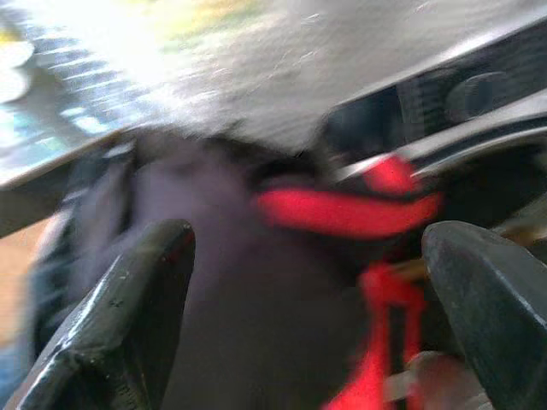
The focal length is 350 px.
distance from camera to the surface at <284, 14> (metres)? 0.188 metres.
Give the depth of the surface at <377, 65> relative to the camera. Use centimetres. 25.8 centimetres.
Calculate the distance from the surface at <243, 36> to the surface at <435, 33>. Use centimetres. 15.1 centimetres.
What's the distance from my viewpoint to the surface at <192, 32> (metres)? 0.186 metres.
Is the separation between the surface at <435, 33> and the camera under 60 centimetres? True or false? True.
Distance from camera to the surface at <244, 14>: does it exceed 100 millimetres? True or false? True.
